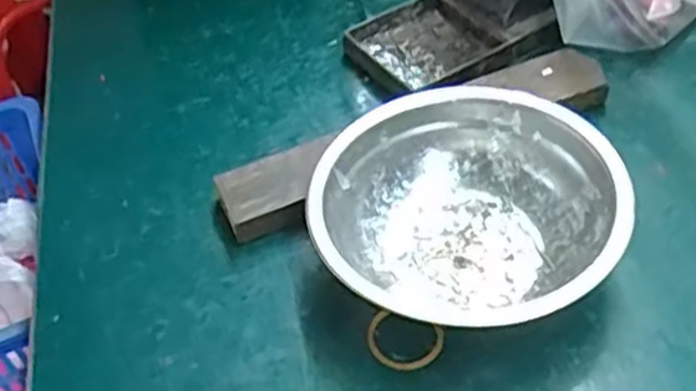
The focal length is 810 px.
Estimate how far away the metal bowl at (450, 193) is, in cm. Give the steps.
Edge pixels: (305, 207), (635, 207)
Real size ≈ 14.3 cm
Size in the image = 635 - 305 = 330 px
Distance from the camera = focal length * real size / size in the image = 810 * 14.3 / 330 = 35.1 cm
